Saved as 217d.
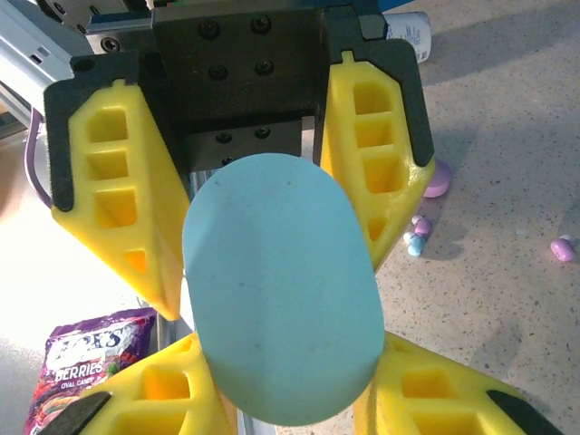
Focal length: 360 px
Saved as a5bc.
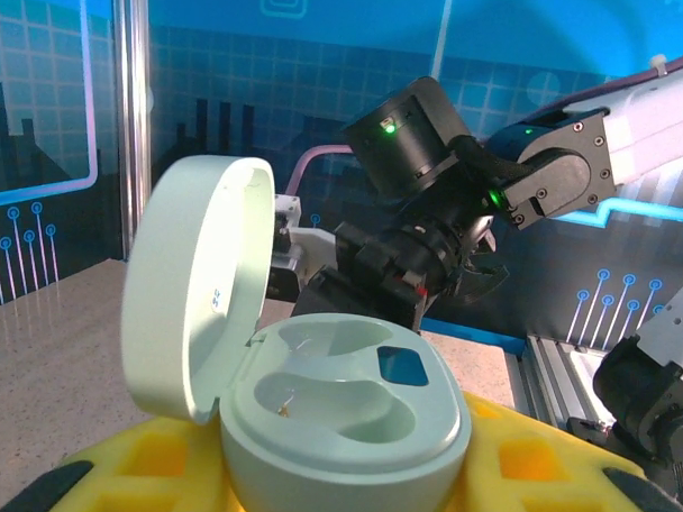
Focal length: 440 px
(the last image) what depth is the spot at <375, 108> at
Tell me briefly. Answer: Its depth is about 26.8 cm.
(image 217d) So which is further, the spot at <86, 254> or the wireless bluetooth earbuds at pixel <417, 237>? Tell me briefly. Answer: The spot at <86, 254> is the more distant one.
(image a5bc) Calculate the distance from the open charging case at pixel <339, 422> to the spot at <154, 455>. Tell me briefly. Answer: Straight line: 3.1 cm.
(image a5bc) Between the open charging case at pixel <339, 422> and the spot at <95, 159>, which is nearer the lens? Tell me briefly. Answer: the open charging case at pixel <339, 422>
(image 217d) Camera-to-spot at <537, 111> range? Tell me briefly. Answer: 42.2 cm from the camera.
